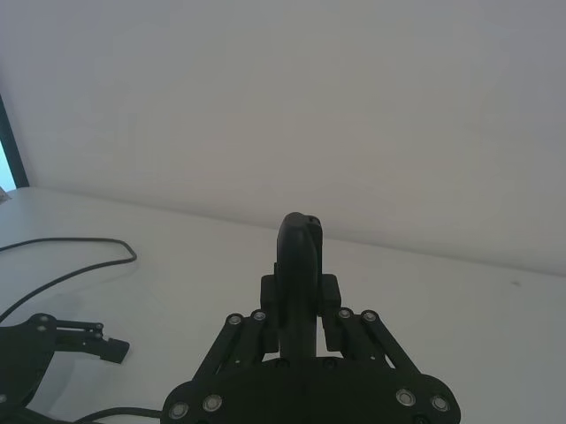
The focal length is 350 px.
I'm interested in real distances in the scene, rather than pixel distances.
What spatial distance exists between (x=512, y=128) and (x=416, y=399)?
16.61 inches

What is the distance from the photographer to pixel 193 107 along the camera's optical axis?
0.53m

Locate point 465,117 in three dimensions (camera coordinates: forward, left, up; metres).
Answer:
(0.422, -0.221, 0.115)

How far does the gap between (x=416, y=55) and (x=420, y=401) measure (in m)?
0.41

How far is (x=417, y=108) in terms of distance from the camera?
1.423ft

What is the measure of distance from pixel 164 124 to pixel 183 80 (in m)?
0.08

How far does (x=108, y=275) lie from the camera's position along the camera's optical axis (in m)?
0.43

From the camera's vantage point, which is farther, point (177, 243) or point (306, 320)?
point (177, 243)

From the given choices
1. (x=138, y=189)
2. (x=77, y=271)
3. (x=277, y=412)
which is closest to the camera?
(x=277, y=412)

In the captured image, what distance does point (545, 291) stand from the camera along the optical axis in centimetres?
42.3

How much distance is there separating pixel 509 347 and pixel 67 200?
70.1 centimetres

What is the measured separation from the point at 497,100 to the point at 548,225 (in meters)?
0.18

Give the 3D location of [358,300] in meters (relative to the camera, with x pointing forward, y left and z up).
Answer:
(0.393, -0.083, -0.100)

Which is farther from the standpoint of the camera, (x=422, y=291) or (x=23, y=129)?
(x=23, y=129)

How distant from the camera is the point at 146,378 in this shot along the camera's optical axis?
11.49 inches

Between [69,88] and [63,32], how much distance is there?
8.7 cm

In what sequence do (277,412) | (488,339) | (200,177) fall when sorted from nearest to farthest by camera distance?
(277,412)
(488,339)
(200,177)

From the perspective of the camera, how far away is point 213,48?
47.9 cm

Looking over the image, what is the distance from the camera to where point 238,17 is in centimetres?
45.2

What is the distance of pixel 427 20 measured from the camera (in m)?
0.39

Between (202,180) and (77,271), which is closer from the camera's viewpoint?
(77,271)

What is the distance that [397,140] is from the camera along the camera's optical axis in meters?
0.46

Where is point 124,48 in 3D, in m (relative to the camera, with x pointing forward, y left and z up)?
(0.519, 0.242, 0.248)
